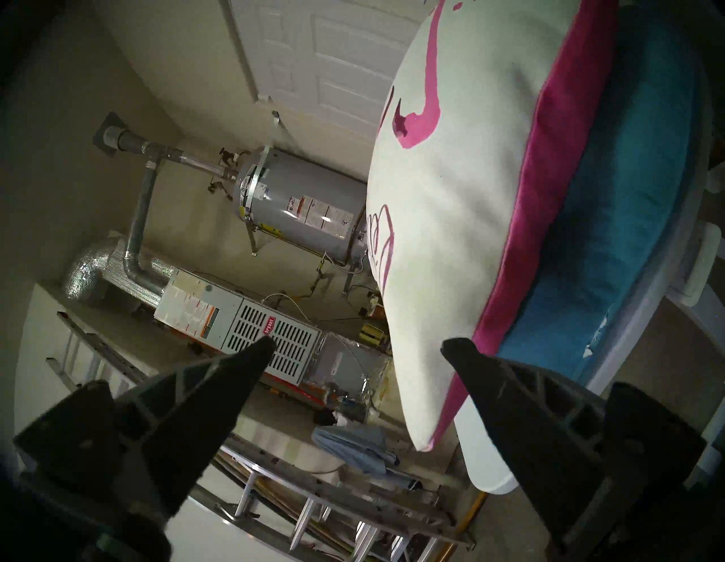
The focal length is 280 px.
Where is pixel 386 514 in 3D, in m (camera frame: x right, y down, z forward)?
(0.117, 1.044, 1.088)

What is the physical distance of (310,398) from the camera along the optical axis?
1.828m

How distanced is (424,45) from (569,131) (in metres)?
0.124

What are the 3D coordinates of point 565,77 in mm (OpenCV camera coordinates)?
(123, -121, 133)

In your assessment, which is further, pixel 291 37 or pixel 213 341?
pixel 213 341

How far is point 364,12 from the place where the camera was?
0.893 meters

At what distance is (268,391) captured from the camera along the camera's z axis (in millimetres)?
1977

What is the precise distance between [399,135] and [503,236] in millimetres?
103

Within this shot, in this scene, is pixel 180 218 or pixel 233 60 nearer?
pixel 233 60

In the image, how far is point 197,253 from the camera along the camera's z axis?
7.727 ft

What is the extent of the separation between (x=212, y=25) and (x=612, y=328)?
6.159 feet

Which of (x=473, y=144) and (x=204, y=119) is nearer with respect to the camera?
(x=473, y=144)

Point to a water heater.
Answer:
(301,204)

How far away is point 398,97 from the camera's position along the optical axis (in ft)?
0.667

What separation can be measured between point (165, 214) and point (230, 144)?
0.884 meters

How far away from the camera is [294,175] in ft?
6.352

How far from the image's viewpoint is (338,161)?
6.641ft

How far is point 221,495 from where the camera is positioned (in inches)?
50.49
